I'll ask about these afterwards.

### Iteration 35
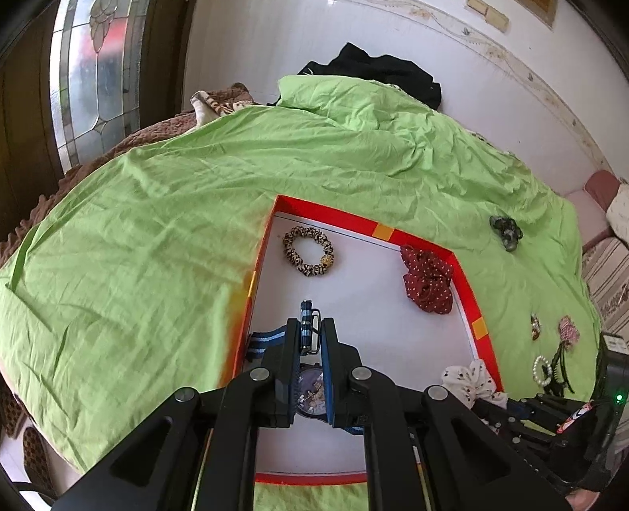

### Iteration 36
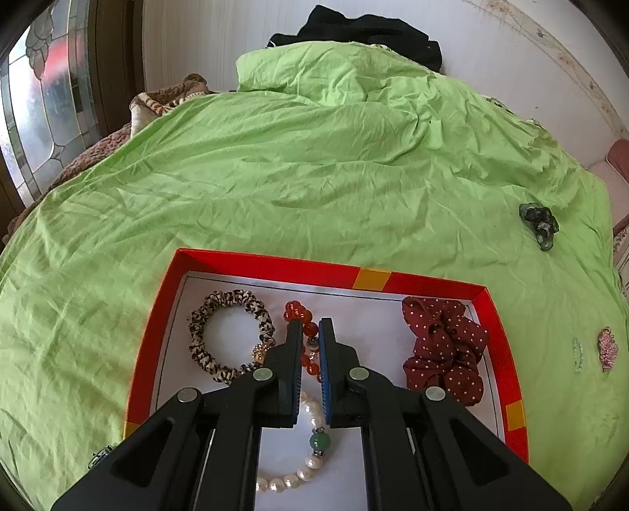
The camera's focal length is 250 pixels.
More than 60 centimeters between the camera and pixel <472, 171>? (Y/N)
N.
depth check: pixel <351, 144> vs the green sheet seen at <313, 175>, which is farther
Pixel <351, 144>.
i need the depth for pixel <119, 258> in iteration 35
18 centimeters.
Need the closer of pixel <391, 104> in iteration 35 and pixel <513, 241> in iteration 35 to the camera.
Pixel <513, 241> in iteration 35.
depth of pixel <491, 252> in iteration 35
42 centimeters.
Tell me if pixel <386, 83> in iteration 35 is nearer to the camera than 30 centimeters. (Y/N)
N.
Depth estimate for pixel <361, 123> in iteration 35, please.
53 centimeters.
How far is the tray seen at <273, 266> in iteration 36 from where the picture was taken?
16 centimeters.
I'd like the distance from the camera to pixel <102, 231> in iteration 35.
19 centimeters.
